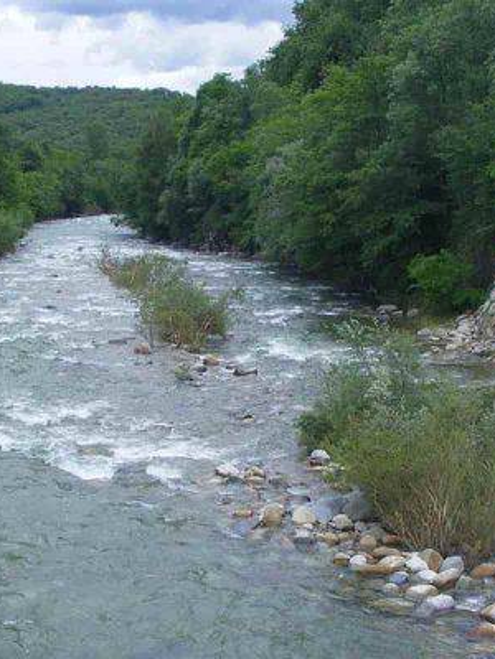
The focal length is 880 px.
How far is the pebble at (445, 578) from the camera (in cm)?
898.4
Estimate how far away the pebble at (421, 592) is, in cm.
882.8
